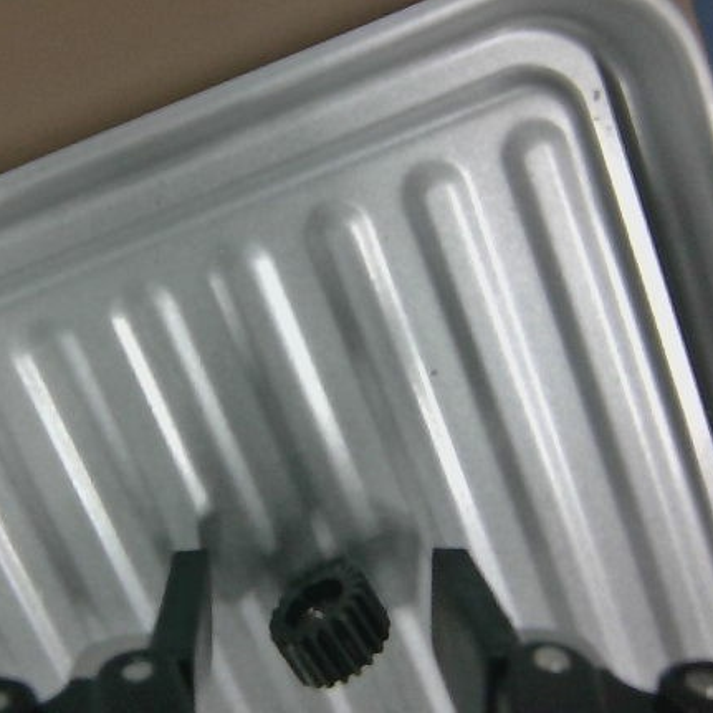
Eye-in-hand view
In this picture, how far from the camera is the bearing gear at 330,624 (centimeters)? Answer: About 14.1 centimeters
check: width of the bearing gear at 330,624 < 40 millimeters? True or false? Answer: True
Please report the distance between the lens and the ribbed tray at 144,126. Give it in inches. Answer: About 5.3 inches
